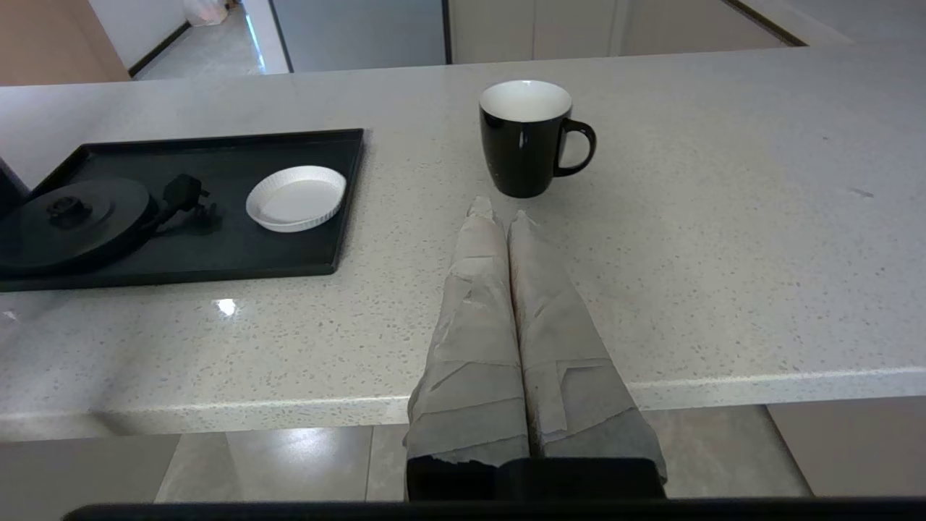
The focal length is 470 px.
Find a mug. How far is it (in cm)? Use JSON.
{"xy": [532, 138], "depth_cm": 42.6}
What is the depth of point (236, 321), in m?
0.382
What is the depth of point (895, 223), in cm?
44.8
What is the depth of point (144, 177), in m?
0.524
